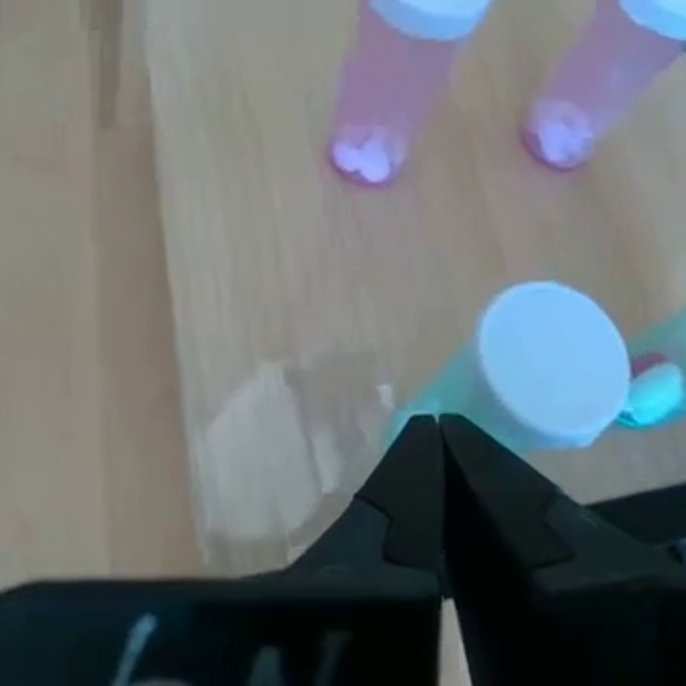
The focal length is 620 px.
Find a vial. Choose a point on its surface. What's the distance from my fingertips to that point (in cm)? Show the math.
Where the fingertips would meet: at (442, 441), depth ≈ 10.9 cm
Vial: at (414, 31), depth ≈ 12.7 cm
Forward = object depth - fingertip depth = 12.7 - 10.9 = 1.8 cm
Right of the fingertips ≈ -0.4 cm
Down from the fingertips ≈ -8.2 cm
Distance = sqrt(forward^2 + right^2 + down^2) = sqrt(1.8^2 + (-0.4)^2 + (-8.2)^2) = 8.4 cm
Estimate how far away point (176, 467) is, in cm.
27.4
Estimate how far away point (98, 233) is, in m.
0.306
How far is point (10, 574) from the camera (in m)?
0.245
